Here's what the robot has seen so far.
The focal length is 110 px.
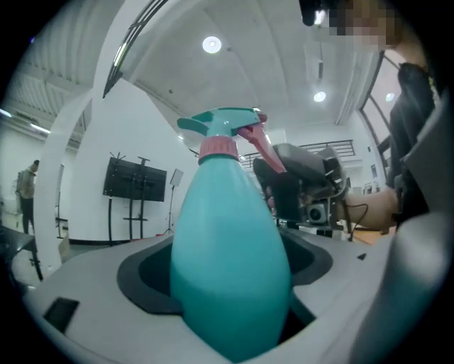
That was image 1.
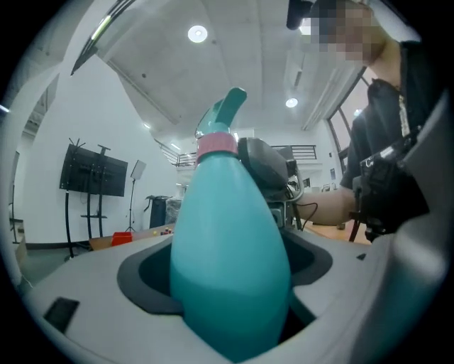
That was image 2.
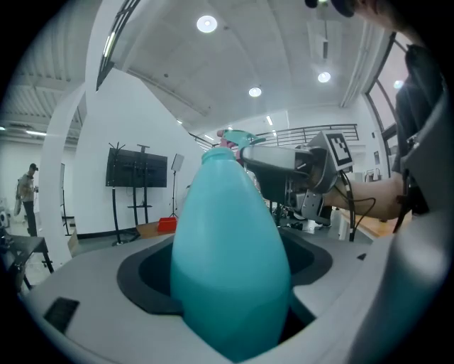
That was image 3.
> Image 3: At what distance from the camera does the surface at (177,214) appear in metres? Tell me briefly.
Approximately 2.125 meters.
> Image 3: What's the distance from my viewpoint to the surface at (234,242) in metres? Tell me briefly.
Roughly 0.055 meters from the viewpoint.
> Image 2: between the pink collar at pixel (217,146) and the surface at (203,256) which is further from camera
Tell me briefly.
The pink collar at pixel (217,146), it's more distant.
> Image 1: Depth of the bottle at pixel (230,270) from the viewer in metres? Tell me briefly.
Depth: 0.037 meters.
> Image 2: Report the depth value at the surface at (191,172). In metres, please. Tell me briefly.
4.310 meters from the camera.
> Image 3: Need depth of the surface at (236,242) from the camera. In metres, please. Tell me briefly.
Estimated at 0.055 meters.
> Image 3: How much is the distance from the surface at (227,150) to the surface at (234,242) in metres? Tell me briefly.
About 0.084 meters apart.
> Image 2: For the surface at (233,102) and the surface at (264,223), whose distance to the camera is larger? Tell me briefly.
The surface at (233,102), by depth.
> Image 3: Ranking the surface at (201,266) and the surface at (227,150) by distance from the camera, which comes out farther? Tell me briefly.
It's the surface at (227,150).
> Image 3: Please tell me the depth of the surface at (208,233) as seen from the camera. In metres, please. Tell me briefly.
Somewhere near 0.058 meters.
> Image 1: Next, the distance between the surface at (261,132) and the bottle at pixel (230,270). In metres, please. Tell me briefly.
They're about 0.136 meters apart.
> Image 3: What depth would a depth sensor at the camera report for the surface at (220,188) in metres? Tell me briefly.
I'd say 0.074 meters.
